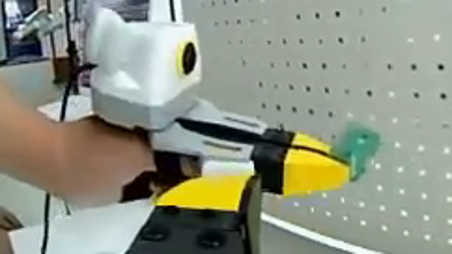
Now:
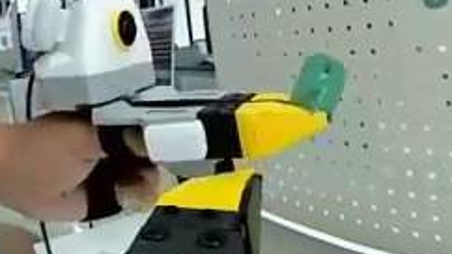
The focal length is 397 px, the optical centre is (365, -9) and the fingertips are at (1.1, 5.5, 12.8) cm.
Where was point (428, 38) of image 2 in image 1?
[397, 28]
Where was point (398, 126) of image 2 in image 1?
[367, 117]
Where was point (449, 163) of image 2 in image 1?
[417, 157]
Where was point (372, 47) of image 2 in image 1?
[340, 36]
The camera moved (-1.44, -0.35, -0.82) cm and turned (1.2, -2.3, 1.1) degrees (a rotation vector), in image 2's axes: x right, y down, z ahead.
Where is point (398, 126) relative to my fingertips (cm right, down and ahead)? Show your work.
In image 1: (367, 117)
Lens distortion: too large to triangulate
Depth by eye ≈ 37.7 cm
Right of the camera ≈ 3.3 cm
Down from the camera ≈ 13.4 cm
From the fingertips = (right, down, depth) - fingertips = (3.3, 13.4, 37.7) - (1.1, 5.5, 12.8) = (2.2, 7.9, 24.9) cm
Is that point where the fingertips would close? no
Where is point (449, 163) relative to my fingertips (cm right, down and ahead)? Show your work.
In image 1: (417, 157)
Lens distortion: too large to triangulate
Depth by eye ≈ 34.6 cm
Right of the camera ≈ 8.0 cm
Down from the camera ≈ 16.4 cm
From the fingertips = (right, down, depth) - fingertips = (8.0, 16.4, 34.6) - (1.1, 5.5, 12.8) = (6.9, 10.9, 21.8) cm
Is that point where the fingertips would close? no
